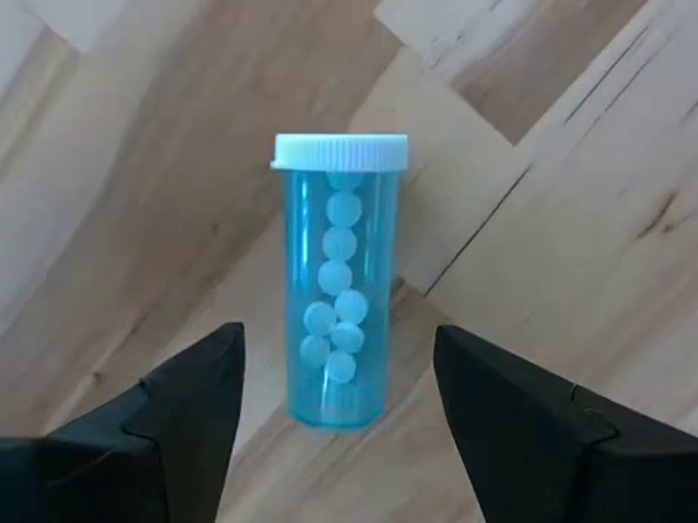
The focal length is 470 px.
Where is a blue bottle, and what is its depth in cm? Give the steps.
Position in the image: (346, 379)
Edges: (340, 135), (340, 429)
Size in pixels = 429 - 135 = 294 px
Actual size ≈ 6.3 cm
Distance = focal length × actual size / size in pixels = 470 × 6.3 / 294 = 10.1 cm
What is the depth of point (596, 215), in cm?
10.7
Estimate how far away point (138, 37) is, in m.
0.100
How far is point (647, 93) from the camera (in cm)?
10.1
